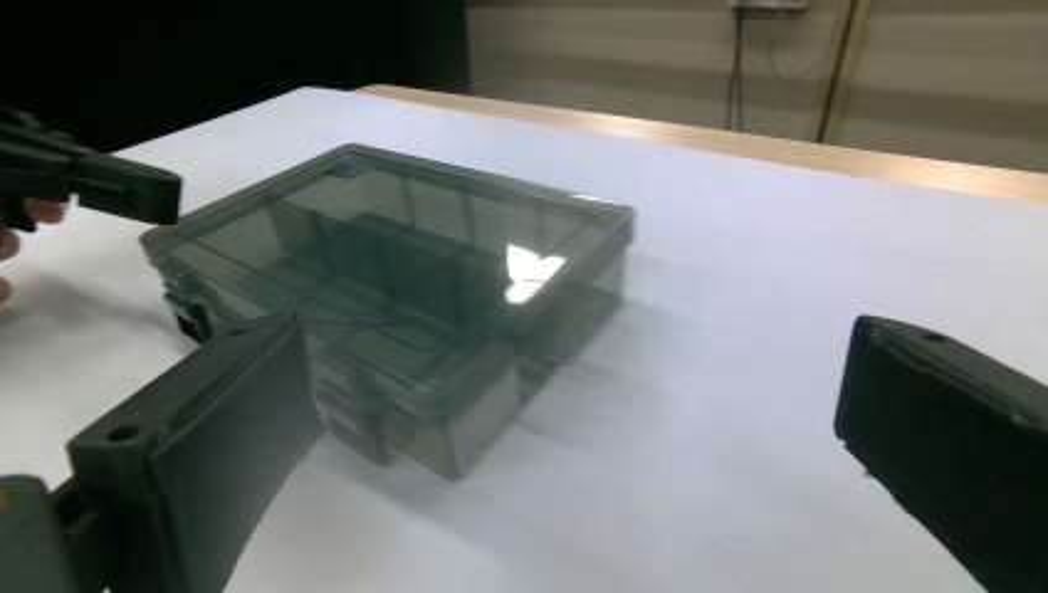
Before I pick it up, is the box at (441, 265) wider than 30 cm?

Nope

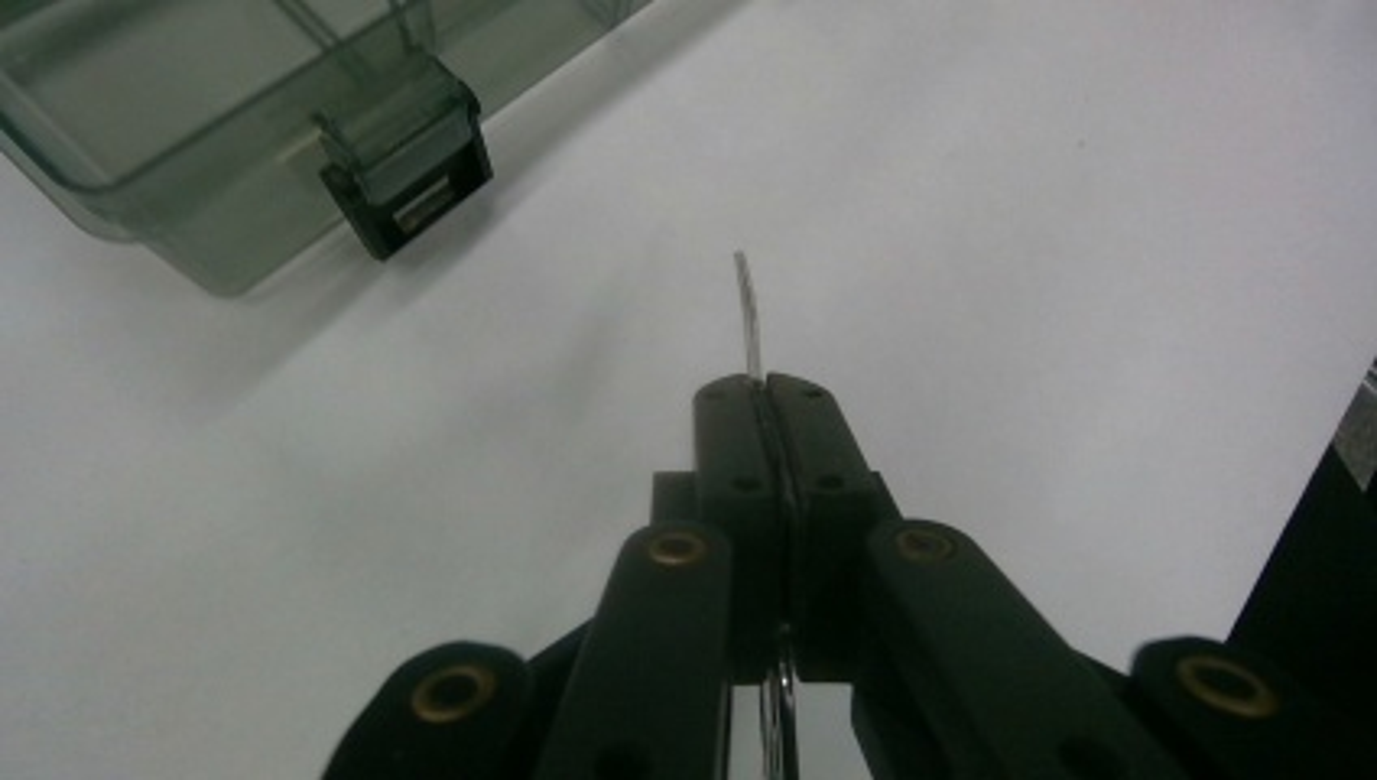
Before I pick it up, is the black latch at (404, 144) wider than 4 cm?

Nope

